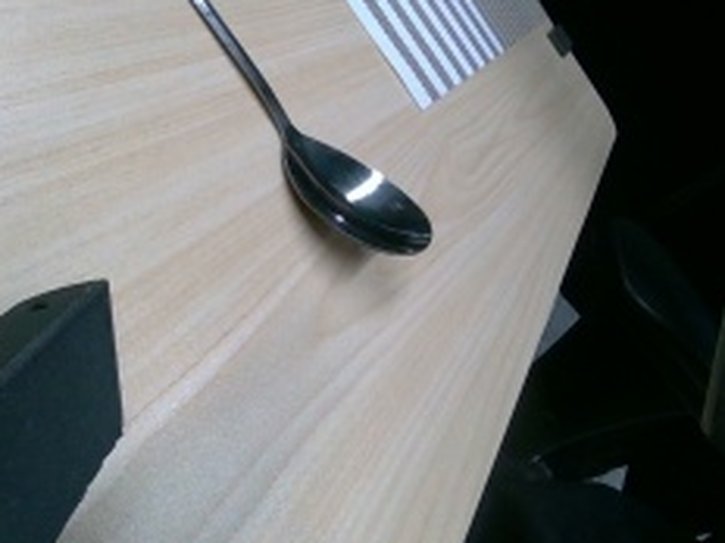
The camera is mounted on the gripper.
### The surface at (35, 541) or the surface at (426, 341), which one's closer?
the surface at (35, 541)

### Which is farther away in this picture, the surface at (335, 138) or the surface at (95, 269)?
the surface at (335, 138)

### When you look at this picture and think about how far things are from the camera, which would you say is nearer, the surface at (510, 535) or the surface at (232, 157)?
the surface at (232, 157)

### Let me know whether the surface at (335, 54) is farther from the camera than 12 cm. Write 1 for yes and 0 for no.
1

